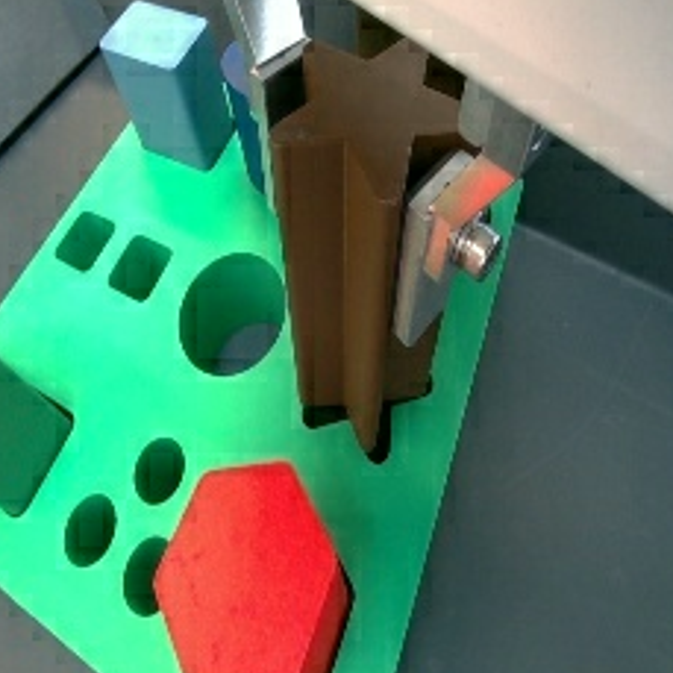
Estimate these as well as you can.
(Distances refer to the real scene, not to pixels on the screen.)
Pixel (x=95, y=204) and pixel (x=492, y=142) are 0.23 m apart.
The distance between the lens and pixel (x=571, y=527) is 0.22 m.
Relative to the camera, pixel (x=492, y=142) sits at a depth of 0.10 m.
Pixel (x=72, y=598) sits 0.18 m from the camera.
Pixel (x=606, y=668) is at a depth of 0.20 m.
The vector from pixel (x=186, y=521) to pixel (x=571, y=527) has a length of 0.18 m.
